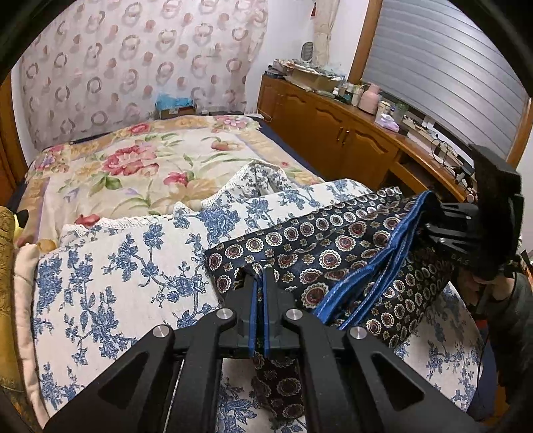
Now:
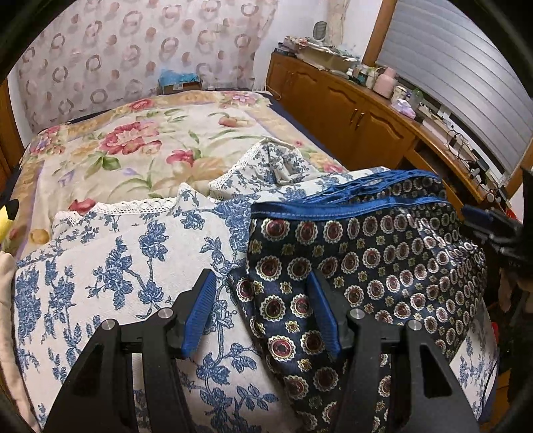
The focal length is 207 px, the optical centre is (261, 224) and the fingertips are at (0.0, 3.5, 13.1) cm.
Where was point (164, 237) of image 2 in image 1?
[160, 233]
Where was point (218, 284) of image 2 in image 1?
[197, 264]
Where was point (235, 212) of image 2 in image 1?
[212, 217]
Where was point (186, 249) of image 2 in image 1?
[176, 241]
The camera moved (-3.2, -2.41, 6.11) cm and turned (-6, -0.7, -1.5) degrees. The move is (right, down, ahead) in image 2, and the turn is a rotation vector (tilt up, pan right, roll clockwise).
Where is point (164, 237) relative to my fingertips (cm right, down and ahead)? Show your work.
Same point in image 1: (160, 233)
Lens distortion: small
Without the rotation = (160, 233) rotated by (6, 0.7, 1.5) degrees = (163, 209)
Shift in y = 209 − 237 = -28 px
Pixels from centre = 209 − 224 = -15 px
Depth = (focal length × move down − pixels from centre × move ahead) / shift = (207 × (-2.41) − (-15) × 6.11) / (-28) = (-498.87 − (-91.65)) / (-28) = -407.22 / (-28) = 14.5 cm
Right of the camera ≈ -7.4 cm
Down from the camera ≈ 1.0 cm
Offset = (right, down, depth) − fingertips = (-7.4, 1.0, 14.5) − (0.0, 3.5, 13.1) = (-7.4, -2.5, 1.4) cm
Is that point where the fingertips would close? no
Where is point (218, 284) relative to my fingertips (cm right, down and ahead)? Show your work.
Same point in image 1: (197, 264)
Lens distortion: small
Without the rotation = (197, 264) rotated by (6, 0.7, 1.5) degrees = (200, 240)
Shift in y = 240 − 284 = -44 px
Pixels from centre = 240 − 224 = 16 px
Depth = (focal length × move down − pixels from centre × move ahead) / shift = (207 × (-2.41) − 16 × 6.11) / (-44) = (-498.87 − 97.76) / (-44) = -596.63 / (-44) = 13.6 cm
Right of the camera ≈ -2.9 cm
Down from the camera ≈ 4.2 cm
Offset = (right, down, depth) − fingertips = (-2.9, 4.2, 13.6) − (0.0, 3.5, 13.1) = (-2.9, 0.7, 0.5) cm
Is that point where the fingertips would close? maybe
